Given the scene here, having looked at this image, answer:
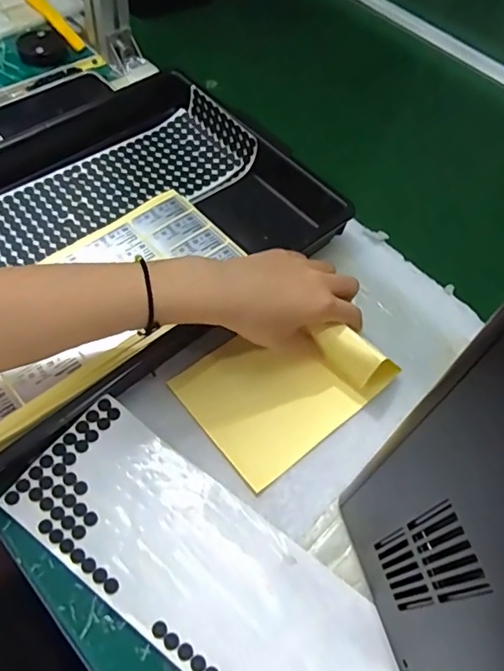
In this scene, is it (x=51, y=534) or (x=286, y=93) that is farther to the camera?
(x=286, y=93)

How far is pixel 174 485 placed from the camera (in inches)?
15.63

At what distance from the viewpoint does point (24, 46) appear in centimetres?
65.8

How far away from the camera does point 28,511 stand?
0.38 meters

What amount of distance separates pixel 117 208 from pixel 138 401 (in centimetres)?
21.1

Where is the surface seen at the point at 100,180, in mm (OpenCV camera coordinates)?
(-157, -162, 541)

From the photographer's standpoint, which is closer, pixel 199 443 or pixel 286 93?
pixel 199 443

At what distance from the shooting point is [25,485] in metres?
0.38

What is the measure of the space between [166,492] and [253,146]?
1.188 feet

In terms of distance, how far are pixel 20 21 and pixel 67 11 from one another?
0.219ft

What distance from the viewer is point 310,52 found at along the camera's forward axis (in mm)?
1183

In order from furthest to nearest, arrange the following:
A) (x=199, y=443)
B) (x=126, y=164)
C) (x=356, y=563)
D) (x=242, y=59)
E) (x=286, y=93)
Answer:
(x=286, y=93) → (x=242, y=59) → (x=126, y=164) → (x=199, y=443) → (x=356, y=563)

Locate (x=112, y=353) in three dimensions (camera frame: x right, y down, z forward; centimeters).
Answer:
(-11.2, 1.5, 41.8)

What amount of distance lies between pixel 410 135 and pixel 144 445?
1462 millimetres

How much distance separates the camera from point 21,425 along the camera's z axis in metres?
0.39

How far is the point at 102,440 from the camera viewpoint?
1.317ft

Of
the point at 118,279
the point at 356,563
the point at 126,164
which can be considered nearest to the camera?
the point at 118,279

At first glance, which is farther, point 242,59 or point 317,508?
point 242,59

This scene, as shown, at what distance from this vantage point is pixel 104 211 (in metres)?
0.52

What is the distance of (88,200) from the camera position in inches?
20.67

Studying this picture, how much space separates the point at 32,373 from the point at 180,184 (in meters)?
0.26

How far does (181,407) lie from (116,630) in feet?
0.54

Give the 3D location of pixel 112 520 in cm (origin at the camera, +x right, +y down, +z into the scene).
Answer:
(-10.1, 13.5, 37.8)
